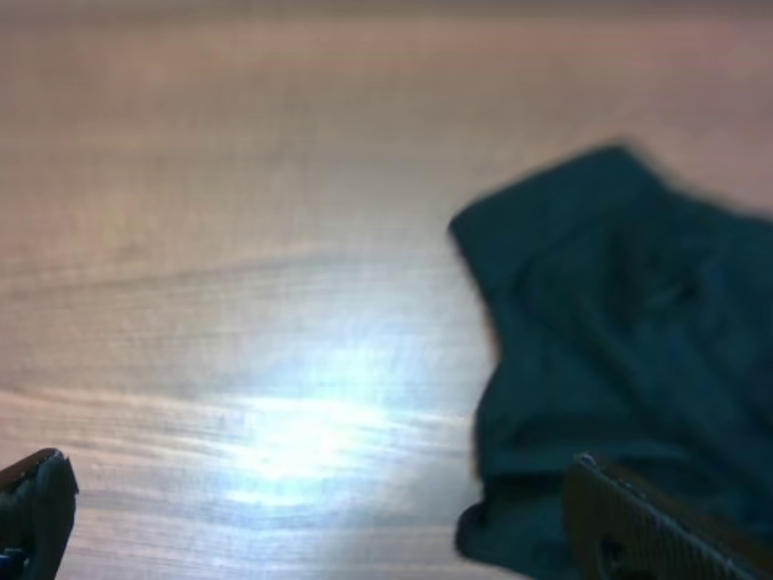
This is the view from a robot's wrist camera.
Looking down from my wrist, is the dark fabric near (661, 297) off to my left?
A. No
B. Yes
A
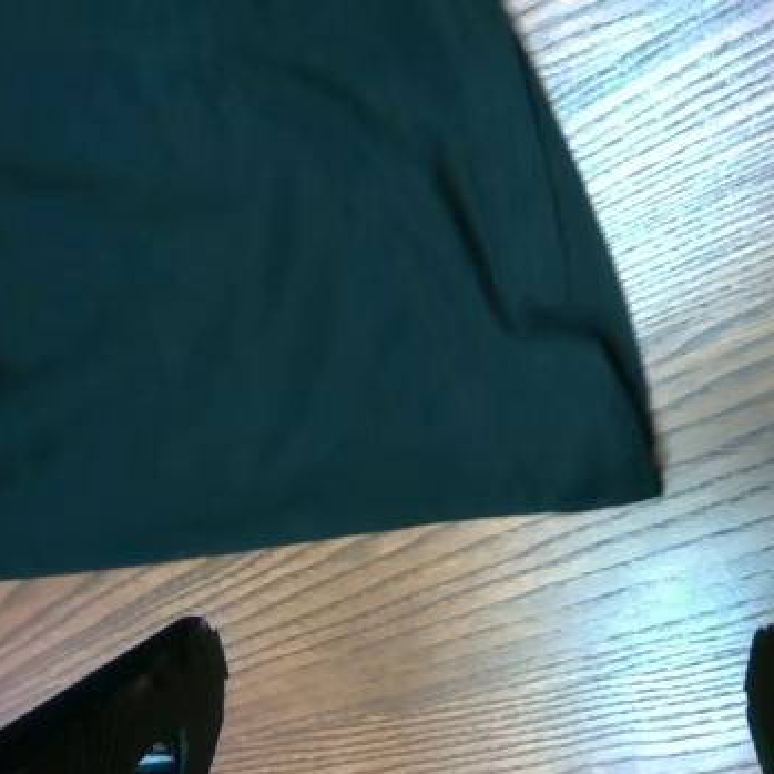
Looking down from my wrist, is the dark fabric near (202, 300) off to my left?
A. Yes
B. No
A
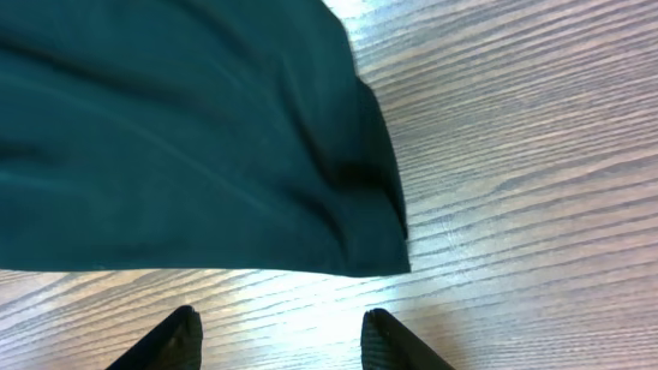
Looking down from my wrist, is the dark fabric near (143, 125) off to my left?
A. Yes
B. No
A
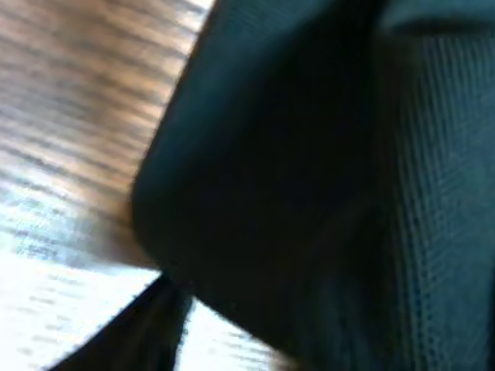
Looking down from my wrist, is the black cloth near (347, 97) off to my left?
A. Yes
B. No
B
